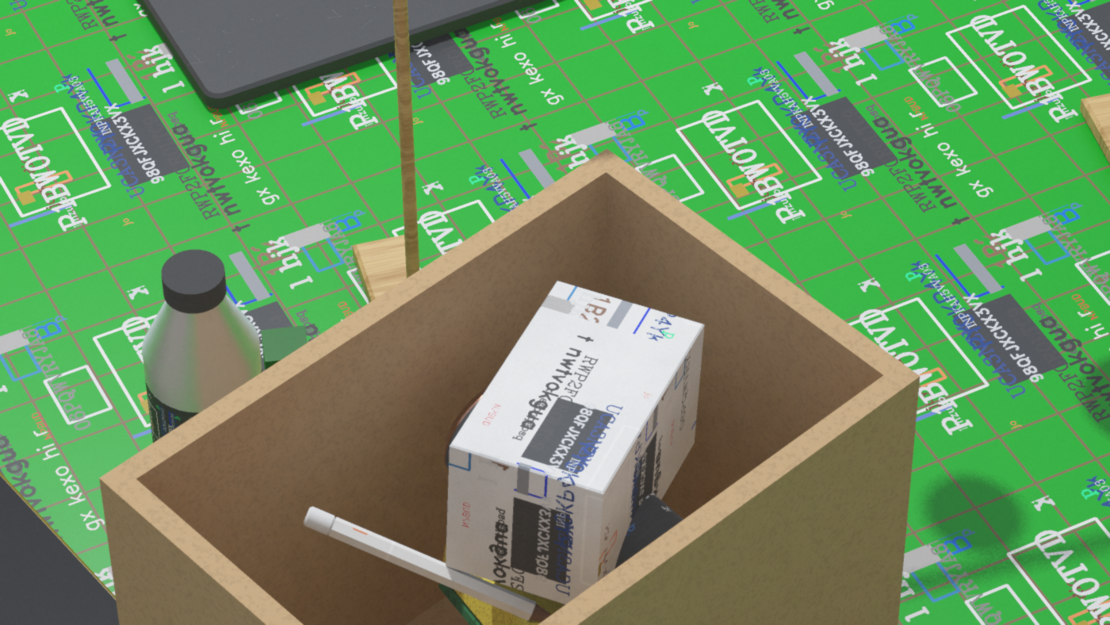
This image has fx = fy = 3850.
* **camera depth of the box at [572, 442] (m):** 1.66
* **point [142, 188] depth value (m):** 2.09
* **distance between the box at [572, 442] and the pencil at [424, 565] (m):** 0.09
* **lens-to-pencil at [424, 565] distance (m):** 1.70
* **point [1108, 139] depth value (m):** 2.10
